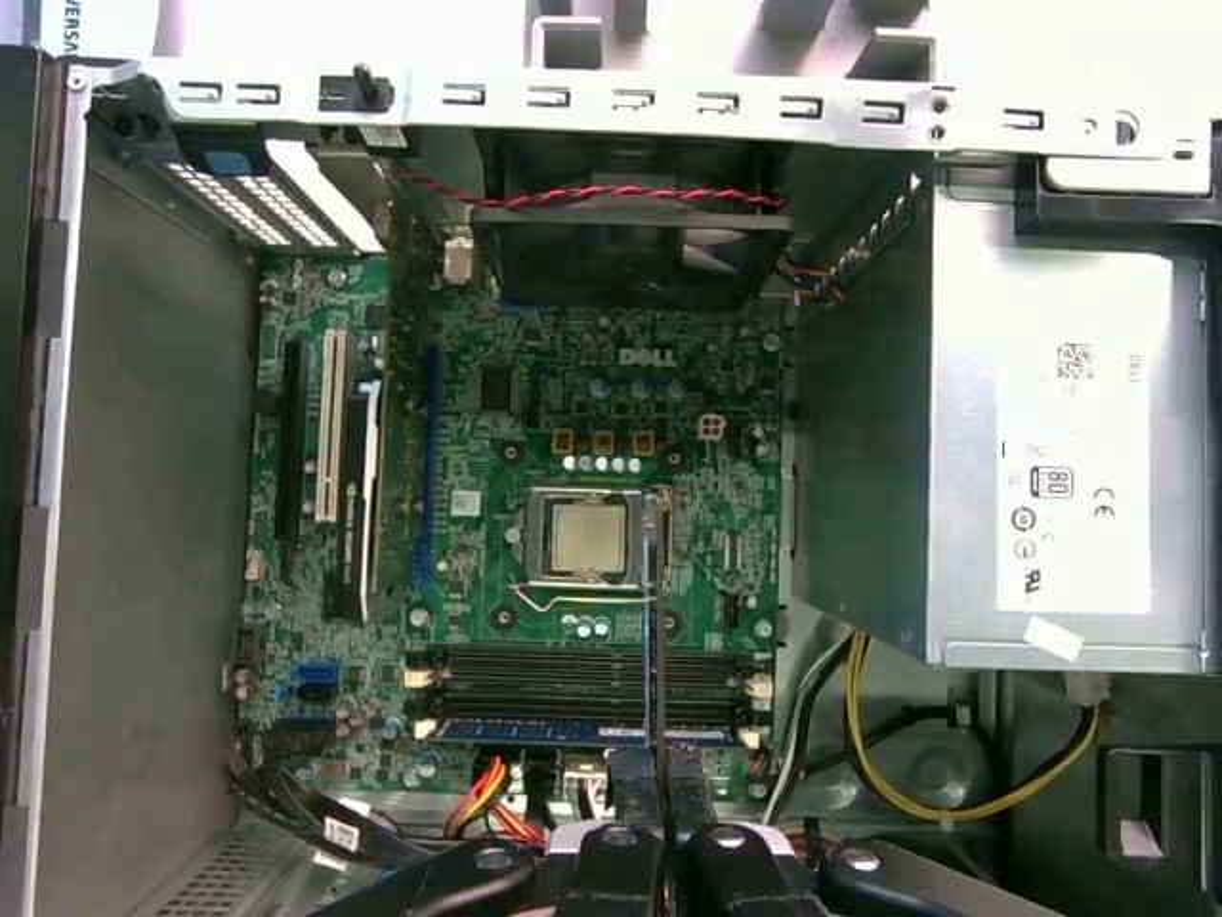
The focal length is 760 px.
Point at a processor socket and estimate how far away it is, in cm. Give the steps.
Position in the image: (583, 530)
Edge pixels: (528, 535), (641, 540)
Size in pixels = √((641 - 528)² + (540 - 535)²) = 113 px
Real size ≈ 5.1 cm
Distance from the camera = focal length · real size / size in pixels = 760 · 5.1 / 113 = 34.3 cm
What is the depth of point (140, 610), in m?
0.273
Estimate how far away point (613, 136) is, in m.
0.200
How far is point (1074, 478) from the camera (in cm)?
20.8
